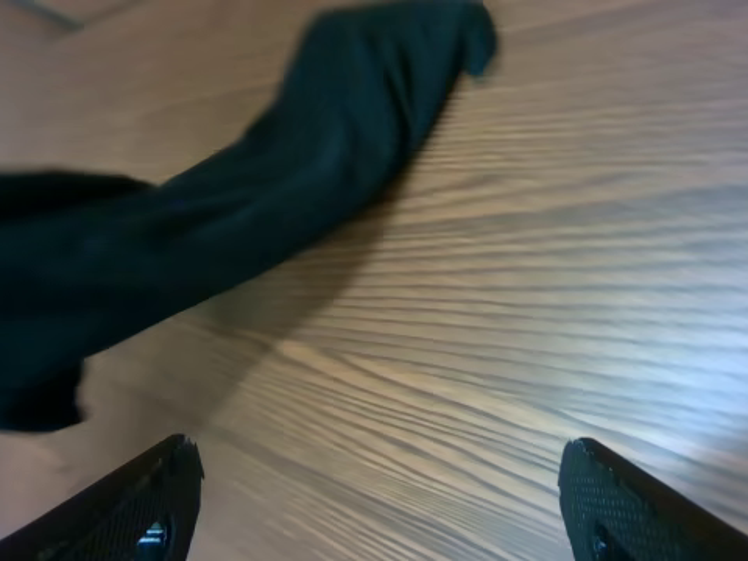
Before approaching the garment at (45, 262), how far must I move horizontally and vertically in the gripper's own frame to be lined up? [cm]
16.2 cm left and 2.3 cm down
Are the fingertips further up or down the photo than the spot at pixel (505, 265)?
down
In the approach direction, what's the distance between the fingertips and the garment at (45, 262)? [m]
~0.151 m
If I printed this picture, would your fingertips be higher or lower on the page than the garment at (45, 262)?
lower
